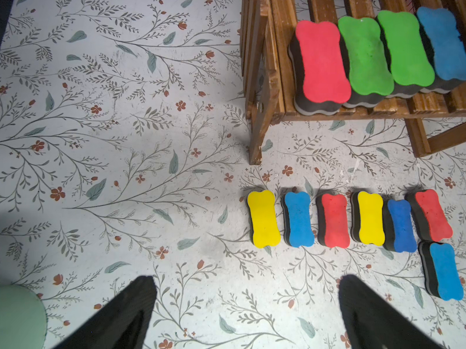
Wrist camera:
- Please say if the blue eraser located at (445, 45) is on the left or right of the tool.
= right
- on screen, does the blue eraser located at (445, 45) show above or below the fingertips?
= above
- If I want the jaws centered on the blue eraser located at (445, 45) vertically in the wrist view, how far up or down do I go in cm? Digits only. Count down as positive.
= -10.4
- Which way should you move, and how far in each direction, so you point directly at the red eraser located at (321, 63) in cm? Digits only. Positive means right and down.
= +5.9, -9.1
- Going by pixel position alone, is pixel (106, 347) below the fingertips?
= yes
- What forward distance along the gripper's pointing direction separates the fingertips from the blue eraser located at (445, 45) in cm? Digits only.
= 12.6
